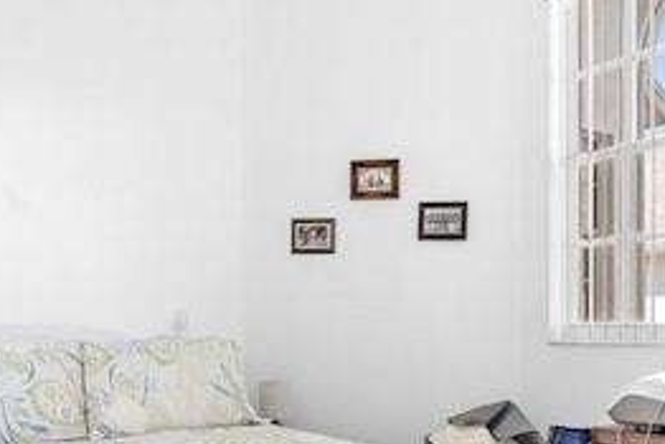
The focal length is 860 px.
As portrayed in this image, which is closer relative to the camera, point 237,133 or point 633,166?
point 633,166

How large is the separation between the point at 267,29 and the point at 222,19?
0.23 meters

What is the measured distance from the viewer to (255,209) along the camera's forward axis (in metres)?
4.31

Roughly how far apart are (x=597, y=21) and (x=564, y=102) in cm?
34

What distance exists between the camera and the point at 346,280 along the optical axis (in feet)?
13.6

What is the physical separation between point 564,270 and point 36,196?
7.49 feet

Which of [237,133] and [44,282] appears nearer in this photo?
[44,282]

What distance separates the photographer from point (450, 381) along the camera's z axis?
3927 millimetres

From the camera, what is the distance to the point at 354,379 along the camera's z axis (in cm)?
410

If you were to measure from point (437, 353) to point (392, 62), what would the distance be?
1.39 meters

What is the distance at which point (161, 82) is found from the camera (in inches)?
163

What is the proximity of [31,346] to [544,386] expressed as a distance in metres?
2.12

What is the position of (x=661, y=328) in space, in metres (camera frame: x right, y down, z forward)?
(1.25, 0.41, 3.31)

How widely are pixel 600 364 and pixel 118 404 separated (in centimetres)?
191

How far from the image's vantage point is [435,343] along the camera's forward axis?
3975 mm

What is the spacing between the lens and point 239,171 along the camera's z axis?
4.35 meters

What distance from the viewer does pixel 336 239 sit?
4172mm

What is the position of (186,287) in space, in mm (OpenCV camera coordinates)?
(-697, 321, 4088)

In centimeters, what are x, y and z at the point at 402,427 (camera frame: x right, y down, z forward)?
(33, 97, 398)

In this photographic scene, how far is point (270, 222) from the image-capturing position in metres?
4.28
